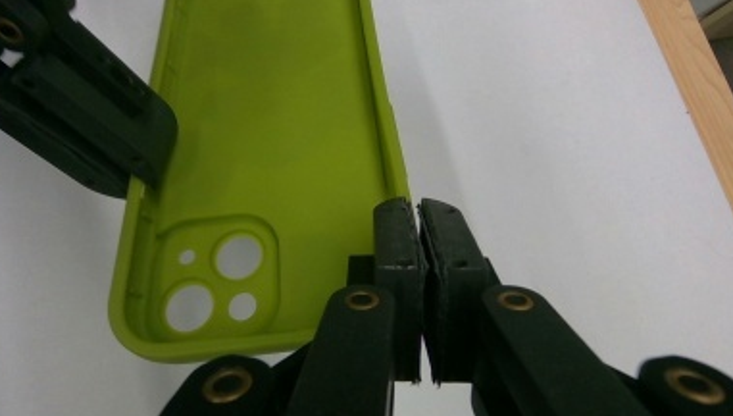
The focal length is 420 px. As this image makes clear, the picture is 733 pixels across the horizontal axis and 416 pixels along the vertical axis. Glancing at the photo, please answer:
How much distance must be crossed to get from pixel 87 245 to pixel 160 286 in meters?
0.128

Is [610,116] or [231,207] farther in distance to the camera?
[610,116]

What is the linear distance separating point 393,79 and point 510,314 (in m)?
0.214

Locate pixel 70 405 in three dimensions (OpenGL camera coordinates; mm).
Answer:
(-124, -83, -178)

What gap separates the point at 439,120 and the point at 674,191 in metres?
0.184

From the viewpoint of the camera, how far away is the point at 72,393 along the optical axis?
0.589 feet

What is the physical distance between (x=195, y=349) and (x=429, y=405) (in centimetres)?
16.7

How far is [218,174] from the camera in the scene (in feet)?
0.361

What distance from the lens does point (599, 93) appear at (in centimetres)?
29.6

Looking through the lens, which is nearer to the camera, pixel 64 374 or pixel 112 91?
pixel 112 91

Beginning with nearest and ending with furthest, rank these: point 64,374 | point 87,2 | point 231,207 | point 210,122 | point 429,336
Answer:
point 429,336
point 231,207
point 210,122
point 64,374
point 87,2

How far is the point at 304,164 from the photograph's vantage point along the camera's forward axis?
113 millimetres

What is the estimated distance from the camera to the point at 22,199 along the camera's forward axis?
192 mm

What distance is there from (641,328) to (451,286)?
0.253 meters

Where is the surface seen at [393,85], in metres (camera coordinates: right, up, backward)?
(0.017, 0.074, -0.254)

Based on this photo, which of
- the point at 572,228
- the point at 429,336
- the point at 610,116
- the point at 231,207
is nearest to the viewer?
the point at 429,336

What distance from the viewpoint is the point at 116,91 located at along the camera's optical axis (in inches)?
4.32

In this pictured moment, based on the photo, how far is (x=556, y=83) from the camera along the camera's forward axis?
0.944ft

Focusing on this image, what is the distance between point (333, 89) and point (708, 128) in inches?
14.55

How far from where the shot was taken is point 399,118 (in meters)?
0.250

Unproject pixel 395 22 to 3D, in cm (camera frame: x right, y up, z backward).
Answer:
(1.9, 11.8, -26.5)

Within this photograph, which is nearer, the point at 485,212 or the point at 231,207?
the point at 231,207

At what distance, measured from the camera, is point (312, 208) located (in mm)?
103
